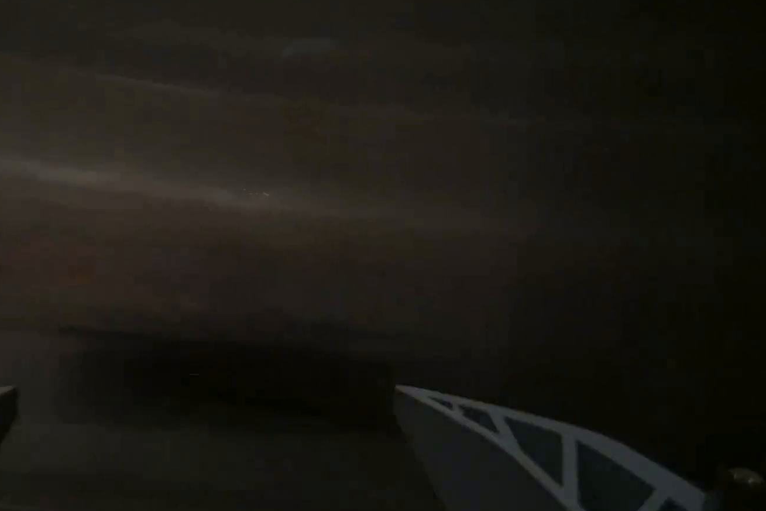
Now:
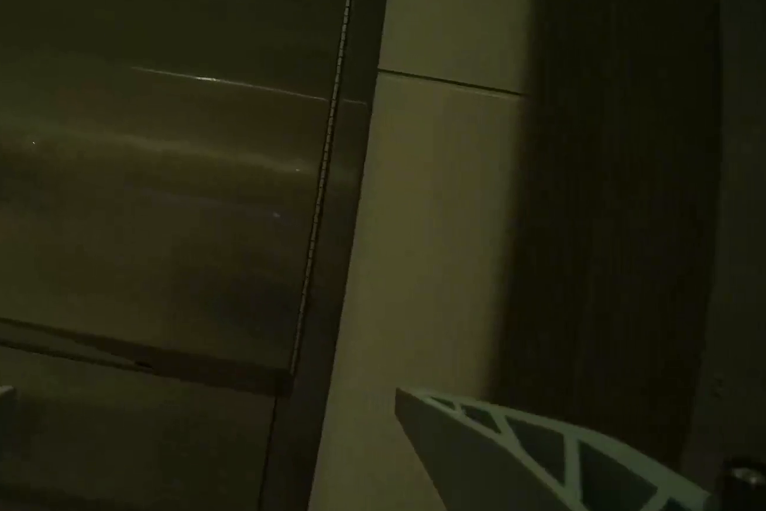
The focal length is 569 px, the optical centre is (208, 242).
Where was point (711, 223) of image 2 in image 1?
out of view
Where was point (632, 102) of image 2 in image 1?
out of view
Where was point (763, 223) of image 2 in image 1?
out of view
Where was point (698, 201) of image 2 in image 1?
out of view
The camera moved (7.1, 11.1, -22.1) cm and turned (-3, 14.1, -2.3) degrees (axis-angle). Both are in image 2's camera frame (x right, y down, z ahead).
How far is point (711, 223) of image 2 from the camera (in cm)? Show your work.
In image 1: out of view, so can't triangulate
Depth by eye: about 14.9 cm
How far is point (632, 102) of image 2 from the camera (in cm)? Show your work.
In image 1: out of view, so can't triangulate
Depth by eye: about 15.2 cm
